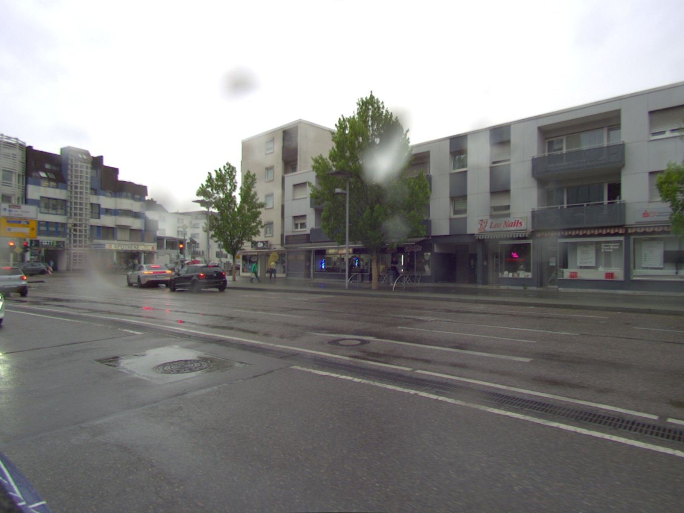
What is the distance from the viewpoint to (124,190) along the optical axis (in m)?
70.5

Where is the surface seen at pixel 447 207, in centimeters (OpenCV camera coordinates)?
(664, -302, 2678)

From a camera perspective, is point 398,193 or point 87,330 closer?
point 87,330

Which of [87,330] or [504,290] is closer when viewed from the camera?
[87,330]

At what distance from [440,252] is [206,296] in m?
15.0

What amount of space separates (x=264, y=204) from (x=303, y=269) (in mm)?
10660

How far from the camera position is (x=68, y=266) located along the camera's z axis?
208 feet

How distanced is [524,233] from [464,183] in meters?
4.79

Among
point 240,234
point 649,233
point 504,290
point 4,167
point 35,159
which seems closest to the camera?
point 649,233

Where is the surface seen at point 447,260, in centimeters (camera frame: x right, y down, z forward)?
(705, 24, 2858)

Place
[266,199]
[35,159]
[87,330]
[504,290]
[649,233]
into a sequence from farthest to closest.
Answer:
1. [35,159]
2. [266,199]
3. [504,290]
4. [649,233]
5. [87,330]

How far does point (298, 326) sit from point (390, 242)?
595 inches

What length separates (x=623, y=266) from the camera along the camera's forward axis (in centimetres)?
2087

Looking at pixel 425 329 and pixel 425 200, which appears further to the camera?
pixel 425 200

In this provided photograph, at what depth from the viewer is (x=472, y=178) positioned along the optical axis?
25654 mm

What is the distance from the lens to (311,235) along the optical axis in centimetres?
3538

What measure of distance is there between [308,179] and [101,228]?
48170 millimetres

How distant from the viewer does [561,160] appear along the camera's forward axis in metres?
21.8

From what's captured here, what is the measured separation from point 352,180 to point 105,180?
5791cm

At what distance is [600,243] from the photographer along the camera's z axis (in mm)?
20850

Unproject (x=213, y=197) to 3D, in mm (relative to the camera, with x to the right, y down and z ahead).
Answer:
(-10548, -4739, 34985)

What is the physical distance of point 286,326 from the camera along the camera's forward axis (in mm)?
10605

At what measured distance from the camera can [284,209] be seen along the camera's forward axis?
41822 mm
